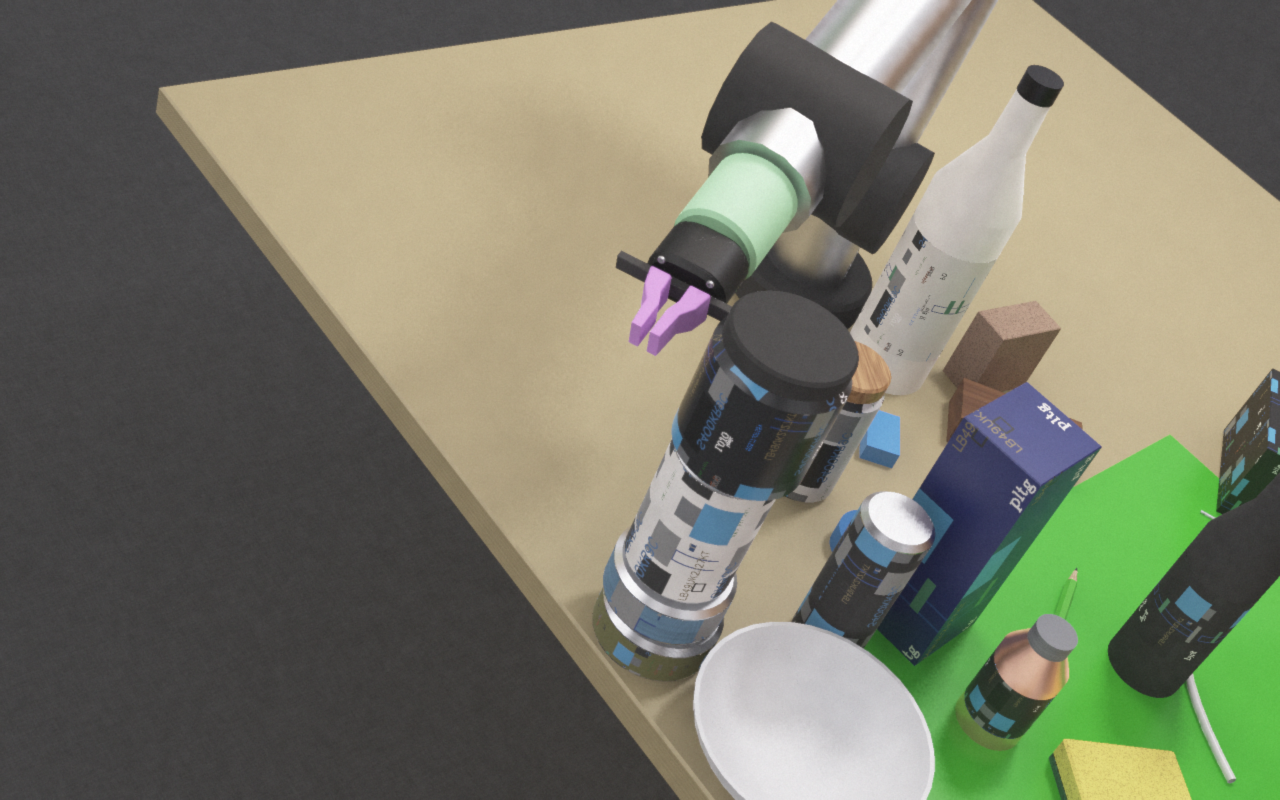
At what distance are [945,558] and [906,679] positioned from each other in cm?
10.1

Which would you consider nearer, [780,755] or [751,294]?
[751,294]

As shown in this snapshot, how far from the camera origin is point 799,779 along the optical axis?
1.051m

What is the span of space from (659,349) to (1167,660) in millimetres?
482

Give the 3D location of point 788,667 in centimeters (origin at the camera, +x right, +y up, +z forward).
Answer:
(10.1, -18.1, 110.0)

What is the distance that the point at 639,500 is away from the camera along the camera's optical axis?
3.911ft

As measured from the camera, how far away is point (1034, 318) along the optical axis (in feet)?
4.560

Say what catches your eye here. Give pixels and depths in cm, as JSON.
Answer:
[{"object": "box", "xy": [1003, 346], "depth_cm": 136.2}, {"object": "bowl", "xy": [809, 719], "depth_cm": 108.9}]

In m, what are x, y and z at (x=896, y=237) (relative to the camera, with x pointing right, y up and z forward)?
(0.245, 0.155, 1.549)

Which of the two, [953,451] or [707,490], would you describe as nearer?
[707,490]

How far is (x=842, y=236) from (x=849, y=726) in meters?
0.440

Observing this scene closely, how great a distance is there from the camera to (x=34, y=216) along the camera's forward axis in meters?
2.103

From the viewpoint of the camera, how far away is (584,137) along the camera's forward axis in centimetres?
150.5

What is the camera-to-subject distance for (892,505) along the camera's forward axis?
3.504 ft

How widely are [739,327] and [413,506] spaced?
3.621ft

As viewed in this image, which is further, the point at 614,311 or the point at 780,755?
the point at 614,311

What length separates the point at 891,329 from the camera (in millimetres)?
1334

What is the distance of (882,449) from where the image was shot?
4.247ft
